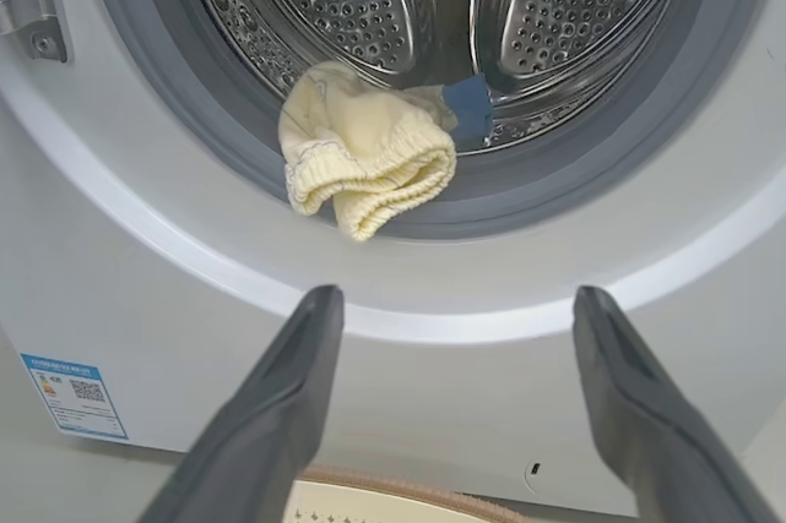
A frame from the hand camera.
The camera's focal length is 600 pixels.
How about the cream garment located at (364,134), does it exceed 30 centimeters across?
nope
